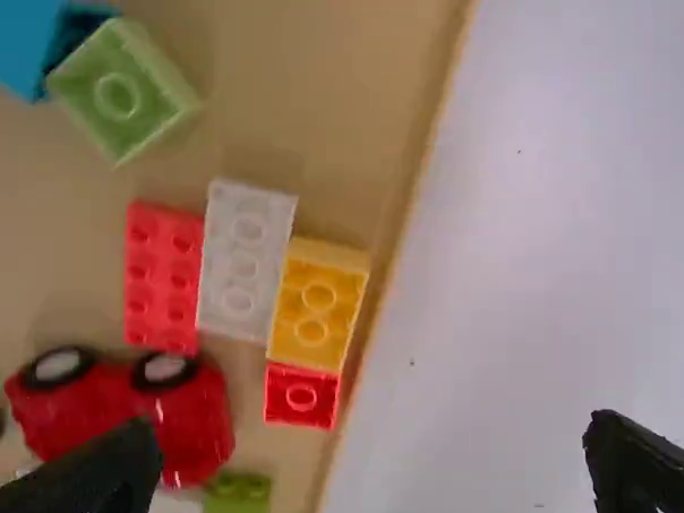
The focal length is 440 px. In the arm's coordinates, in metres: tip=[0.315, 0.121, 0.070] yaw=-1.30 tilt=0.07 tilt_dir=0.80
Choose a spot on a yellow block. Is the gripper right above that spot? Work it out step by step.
Yellow block: at (313, 300)
Where the gripper would land: (381, 272)
Gap right in the image ≈ -0.025 m
Gap up in the image ≈ -0.003 m
Image right, in the arm's axes = (cos(yaw), sin(yaw)) = (cos(-1.30), sin(-1.30)) = (0.267, -0.964)
Image up, in the arm's axes = (-sin(yaw), cos(yaw)) = (0.964, 0.267)
Move = gap right × image right + gap up × image up = -0.025 × (0.267, -0.964) + (-0.003) × (0.964, 0.267) = (-0.010, 0.023) m
Target = tip + move = (0.315, 0.121) + (-0.010, 0.023) = (0.305, 0.144) m
Length of the move = √((-0.010)² + 0.023²) = 0.025 m
Lined up (within 0.02 m)? 0.025 ≥ 0.02, so no
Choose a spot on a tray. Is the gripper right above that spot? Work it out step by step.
Tray: at (341, 170)
Where the gripper would land: (381, 272)
Gap right in the image ≈ -0.014 m
Gap up in the image ≈ 0.041 m
Image right, in the arm's axes = (cos(yaw), sin(yaw)) = (cos(-1.30), sin(-1.30)) = (0.267, -0.964)
Image up, in the arm's axes = (-sin(yaw), cos(yaw)) = (0.964, 0.267)
Move = gap right × image right + gap up × image up = -0.014 × (0.267, -0.964) + 0.041 × (0.964, 0.267) = (0.036, 0.024) m
Target = tip + move = (0.315, 0.121) + (0.036, 0.024) = (0.351, 0.145) m
Length of the move = √(0.036² + 0.024²) = 0.043 m
Lined up (within 0.02 m)? 0.043 ≥ 0.02, so no
